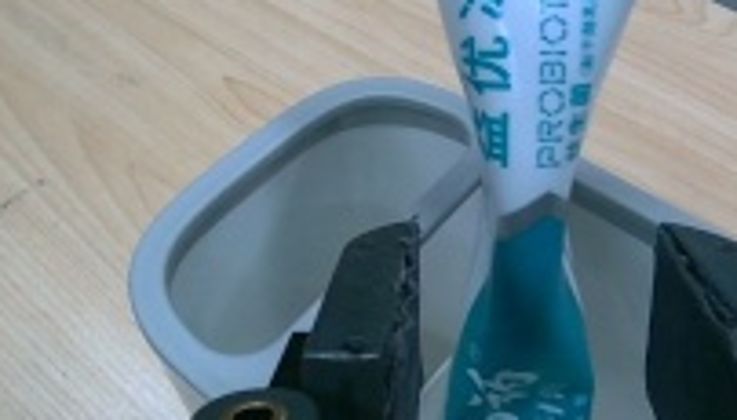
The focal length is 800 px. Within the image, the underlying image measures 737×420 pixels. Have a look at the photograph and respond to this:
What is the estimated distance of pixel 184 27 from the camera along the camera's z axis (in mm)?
358

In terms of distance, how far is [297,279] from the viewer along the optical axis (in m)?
0.177

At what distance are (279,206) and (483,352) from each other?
64 mm

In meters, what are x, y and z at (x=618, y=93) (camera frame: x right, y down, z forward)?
(0.105, -0.049, 0.324)

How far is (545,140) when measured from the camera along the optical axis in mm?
90

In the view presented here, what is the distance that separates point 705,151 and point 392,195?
0.182 meters

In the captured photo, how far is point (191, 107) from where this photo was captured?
0.326m

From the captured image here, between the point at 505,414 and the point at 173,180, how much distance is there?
20.3cm

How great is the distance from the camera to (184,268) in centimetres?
14.8

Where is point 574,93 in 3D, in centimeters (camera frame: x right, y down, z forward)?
(2.3, -1.3, 8.7)

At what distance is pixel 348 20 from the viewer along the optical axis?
0.359 meters

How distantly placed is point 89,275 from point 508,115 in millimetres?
218

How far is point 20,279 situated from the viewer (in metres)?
0.276

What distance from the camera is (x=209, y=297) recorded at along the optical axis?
0.157 m

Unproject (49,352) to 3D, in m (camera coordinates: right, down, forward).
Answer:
(-0.098, 0.045, 0.259)

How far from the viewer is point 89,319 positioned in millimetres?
266
